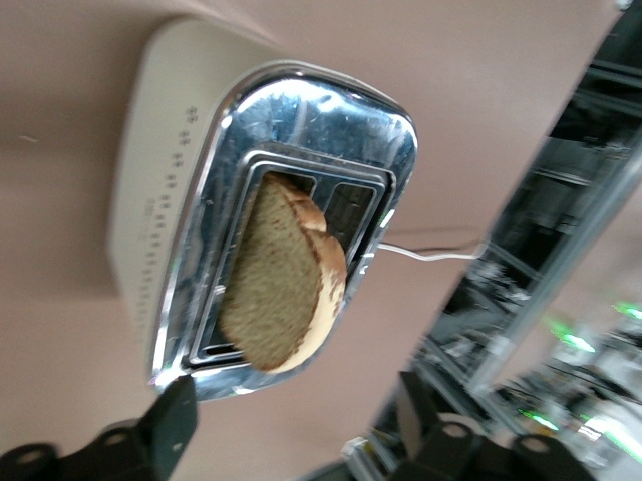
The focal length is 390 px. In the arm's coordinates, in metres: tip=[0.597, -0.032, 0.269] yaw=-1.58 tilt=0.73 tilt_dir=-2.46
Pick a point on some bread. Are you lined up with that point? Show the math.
Bread: at (283, 276)
Where the gripper would land if lowered vertically: (226, 265)
Error right in the picture ≈ 0.023 m
Error up in the picture ≈ 0.003 m
Picture right, in the arm's axes = (cos(yaw), sin(yaw)) = (cos(-1.58), sin(-1.58)) = (-0.009, -1.000)
Picture up, in the arm's axes = (-sin(yaw), cos(yaw)) = (1.000, -0.009)
Move = error right × picture right + error up × picture up = 0.023 × (-0.009, -1.000) + 0.003 × (1.000, -0.009) = (0.003, -0.023) m
New position = tip + move = (0.597, -0.032) + (0.003, -0.023) = (0.600, -0.055) m
Length of the move = √(0.003² + (-0.023)²) = 0.023 m
Lined up (within 0.02 m)? 0.023 ≥ 0.02, so no
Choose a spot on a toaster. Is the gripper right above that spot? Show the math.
Toaster: at (181, 200)
Where the gripper would land if lowered vertically: (226, 265)
Error right in the picture ≈ -0.013 m
Error up in the picture ≈ 0.042 m
Picture right, in the arm's axes = (cos(yaw), sin(yaw)) = (cos(-1.58), sin(-1.58)) = (-0.009, -1.000)
Picture up, in the arm's axes = (-sin(yaw), cos(yaw)) = (1.000, -0.009)
Move = error right × picture right + error up × picture up = -0.013 × (-0.009, -1.000) + 0.042 × (1.000, -0.009) = (0.042, 0.013) m
New position = tip + move = (0.597, -0.032) + (0.042, 0.013) = (0.639, -0.019) m
Length of the move = √(0.042² + 0.013²) = 0.044 m
Lined up (within 0.02 m)? 0.044 ≥ 0.02, so no
